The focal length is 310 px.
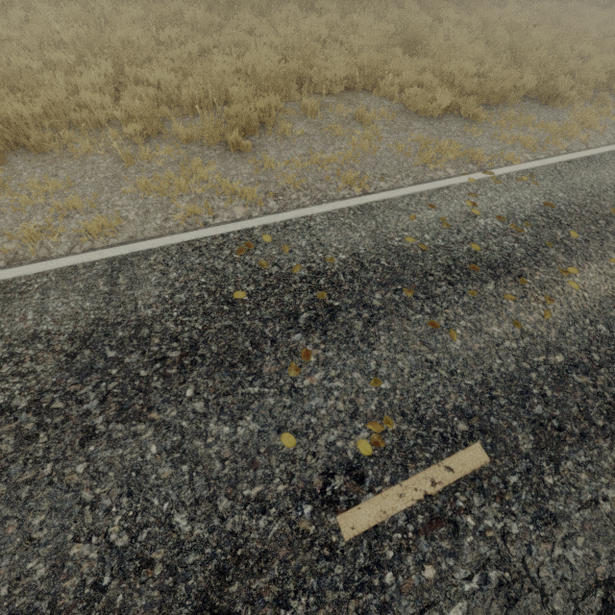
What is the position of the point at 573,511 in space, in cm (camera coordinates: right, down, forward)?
(230, 177, 266)

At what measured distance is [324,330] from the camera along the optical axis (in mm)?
3408

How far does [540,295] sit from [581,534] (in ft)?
8.47

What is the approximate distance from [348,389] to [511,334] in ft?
6.92

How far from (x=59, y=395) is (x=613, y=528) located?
4996mm

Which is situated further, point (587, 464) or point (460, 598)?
point (587, 464)

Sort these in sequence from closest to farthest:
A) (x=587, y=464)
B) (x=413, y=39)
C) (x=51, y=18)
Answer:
(x=587, y=464) → (x=51, y=18) → (x=413, y=39)

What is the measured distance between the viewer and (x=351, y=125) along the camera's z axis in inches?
249

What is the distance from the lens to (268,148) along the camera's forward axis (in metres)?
5.61

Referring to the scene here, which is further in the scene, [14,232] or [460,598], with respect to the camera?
[14,232]

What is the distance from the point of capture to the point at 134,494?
7.98 ft

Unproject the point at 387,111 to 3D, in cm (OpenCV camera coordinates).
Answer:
(173, -421, 661)

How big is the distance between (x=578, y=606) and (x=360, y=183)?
541 centimetres

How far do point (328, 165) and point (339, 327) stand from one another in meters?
3.43

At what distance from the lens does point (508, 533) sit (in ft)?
8.30

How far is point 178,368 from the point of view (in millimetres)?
3027

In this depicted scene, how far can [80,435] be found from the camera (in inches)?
103

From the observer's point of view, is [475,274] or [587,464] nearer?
[587,464]

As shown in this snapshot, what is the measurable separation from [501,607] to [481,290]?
305 cm

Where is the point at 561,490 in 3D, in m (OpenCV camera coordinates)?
(2.27, 1.63, 2.74)

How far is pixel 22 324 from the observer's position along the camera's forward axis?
316 centimetres

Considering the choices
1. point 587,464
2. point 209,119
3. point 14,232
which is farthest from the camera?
point 209,119

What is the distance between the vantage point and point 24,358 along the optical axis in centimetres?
296
